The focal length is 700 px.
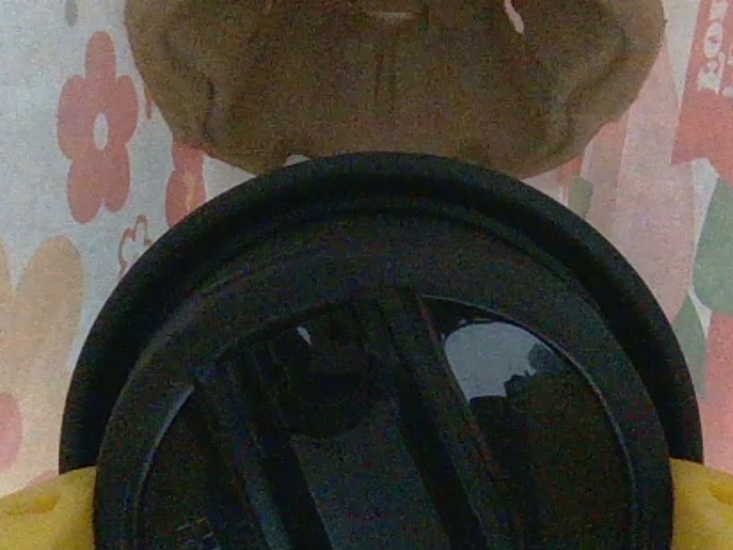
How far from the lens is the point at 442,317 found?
0.079 m

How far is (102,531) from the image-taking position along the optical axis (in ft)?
0.277

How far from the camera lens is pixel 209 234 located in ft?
0.298

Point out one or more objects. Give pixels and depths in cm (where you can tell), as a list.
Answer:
- carrier (392, 47)
- takeout coffee (381, 438): 8.1 cm

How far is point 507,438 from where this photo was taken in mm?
82

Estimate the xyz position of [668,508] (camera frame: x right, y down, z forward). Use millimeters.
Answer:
(36, 28, 83)

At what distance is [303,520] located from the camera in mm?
83

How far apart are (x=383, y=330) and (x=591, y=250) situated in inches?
1.21

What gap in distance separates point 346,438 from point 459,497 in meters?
0.015

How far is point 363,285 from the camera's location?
7.7cm

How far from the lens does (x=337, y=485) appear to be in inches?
3.24

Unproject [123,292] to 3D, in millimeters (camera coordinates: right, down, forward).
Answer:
(-32, 2, 91)

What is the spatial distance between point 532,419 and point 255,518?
3.4 centimetres

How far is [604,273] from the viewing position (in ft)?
0.295
